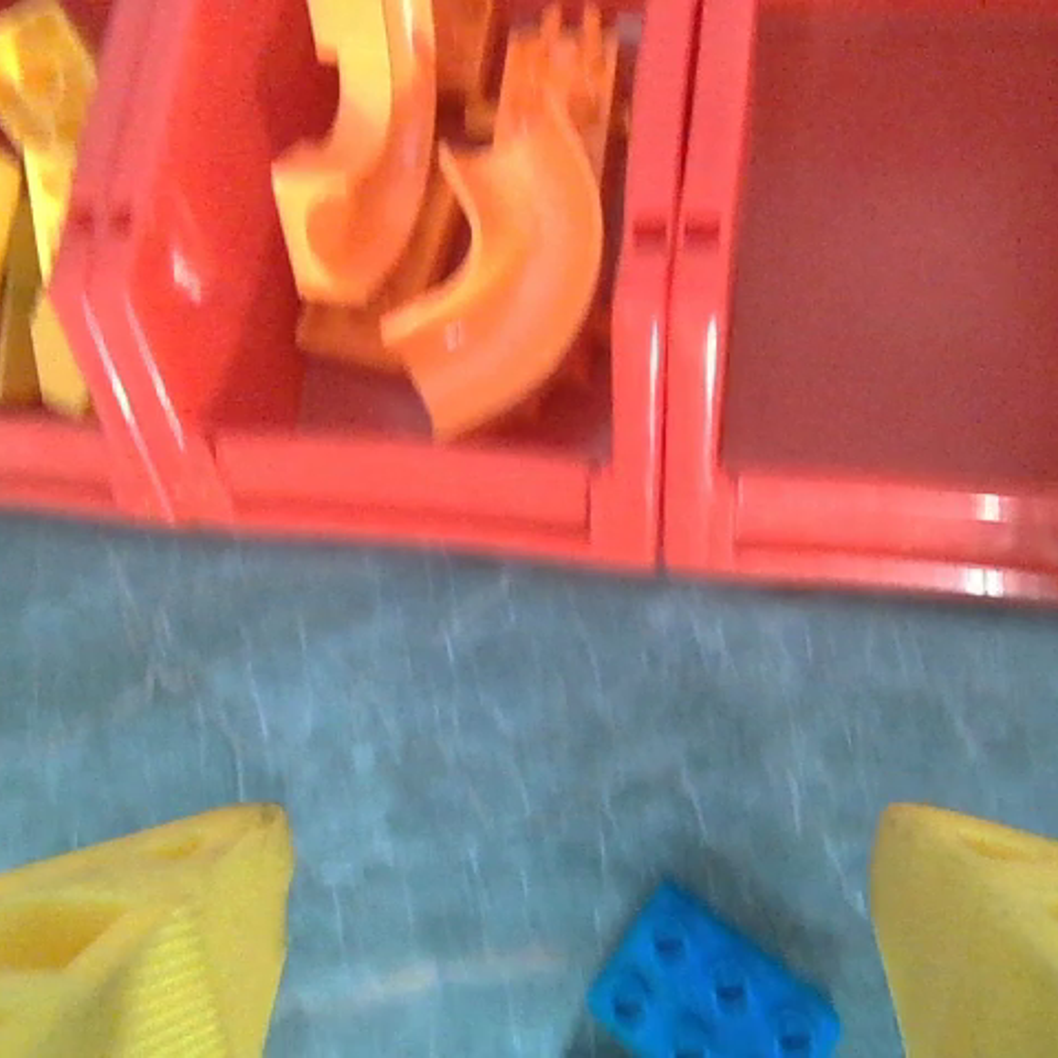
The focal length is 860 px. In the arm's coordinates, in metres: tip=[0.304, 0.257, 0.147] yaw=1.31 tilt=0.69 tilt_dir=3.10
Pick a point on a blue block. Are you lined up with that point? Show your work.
Blue block: pixel (715, 1012)
Going straight down, the gripper lands at: (674, 770)
Gap right in the image: about 0.009 m
Gap up in the image: about -0.049 m
Image right, in the arm's axes = (cos(yaw), sin(yaw)) = (cos(1.31), sin(1.31)) = (0.258, 0.966)
Image up, in the arm's axes = (-sin(yaw), cos(yaw)) = (-0.966, 0.258)
Move = gap right * image right + gap up * image up = 0.009 * (0.258, 0.966) + (-0.049) * (-0.966, 0.258) = (0.050, -0.004) m
New position = tip + move = (0.304, 0.257) + (0.050, -0.004) = (0.354, 0.253) m
Length of the move = sqrt(0.050^2 + (-0.004)^2) = 0.050 m
Lined up (within 0.02 m)? 0.050 >= 0.02, so no
